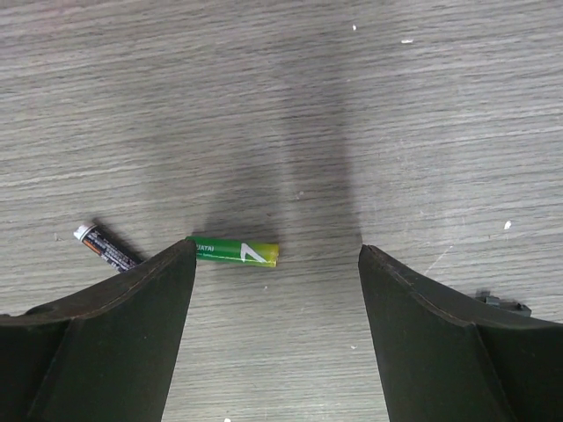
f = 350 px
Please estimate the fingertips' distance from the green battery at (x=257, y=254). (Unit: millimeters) 9
